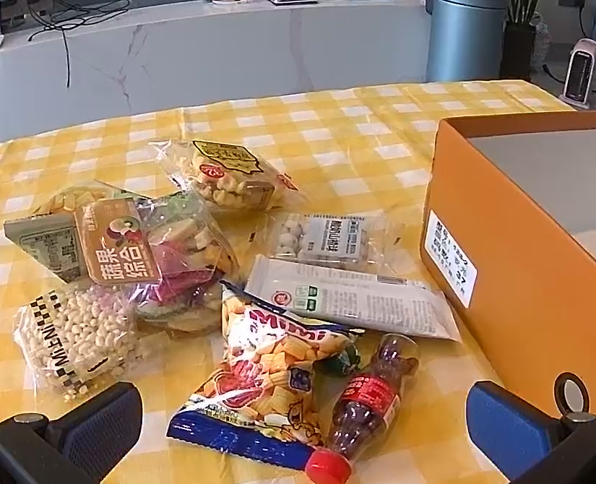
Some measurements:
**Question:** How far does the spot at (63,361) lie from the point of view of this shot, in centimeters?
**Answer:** 29.0 centimeters

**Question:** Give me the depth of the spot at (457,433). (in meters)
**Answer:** 0.275 meters

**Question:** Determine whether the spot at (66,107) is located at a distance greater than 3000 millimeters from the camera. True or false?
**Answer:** false

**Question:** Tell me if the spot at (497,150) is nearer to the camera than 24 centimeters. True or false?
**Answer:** false

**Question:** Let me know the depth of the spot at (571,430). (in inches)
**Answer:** 3.7 inches

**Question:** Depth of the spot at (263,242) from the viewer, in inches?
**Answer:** 16.0 inches

